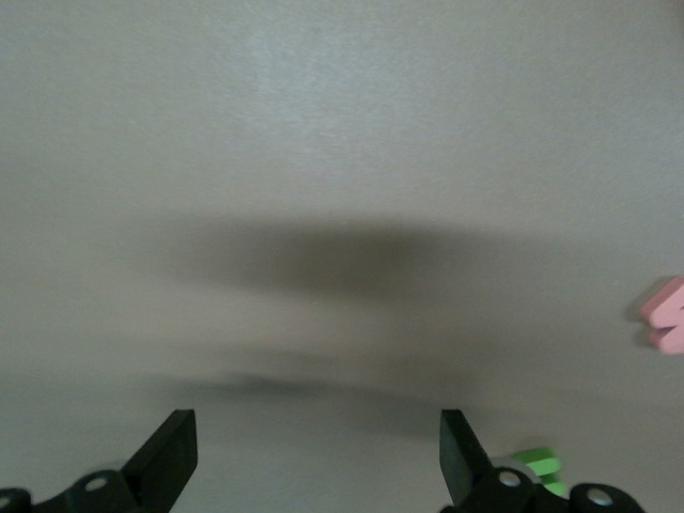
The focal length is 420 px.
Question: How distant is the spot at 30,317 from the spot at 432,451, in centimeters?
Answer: 19.8 centimeters

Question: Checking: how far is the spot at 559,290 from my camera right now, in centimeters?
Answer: 18.4 centimeters

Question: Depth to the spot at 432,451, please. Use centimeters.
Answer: 20.4 centimeters

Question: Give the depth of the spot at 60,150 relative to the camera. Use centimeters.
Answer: 16.9 centimeters

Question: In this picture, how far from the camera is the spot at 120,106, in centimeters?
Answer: 16.5 centimeters

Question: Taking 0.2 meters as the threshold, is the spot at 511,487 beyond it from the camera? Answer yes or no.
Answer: no

